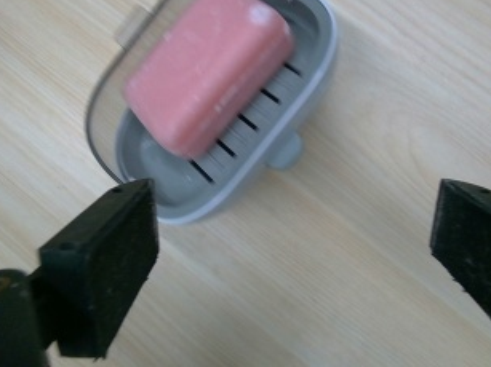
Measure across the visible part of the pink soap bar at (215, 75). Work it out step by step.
Physical size ≈ 5.2 cm
Opposite edges: (167, 34), (247, 102)
Size in the image = √((247 − 167)² + (102 − 34)²) = 105 px
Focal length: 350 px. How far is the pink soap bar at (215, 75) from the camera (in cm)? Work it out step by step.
Depth = focal length × physical size ÷ size in the image = 350 × 5.2 ÷ 105 = 17.3 cm
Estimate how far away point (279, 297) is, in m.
0.209
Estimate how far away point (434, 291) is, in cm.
20.2
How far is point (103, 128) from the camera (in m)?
0.217
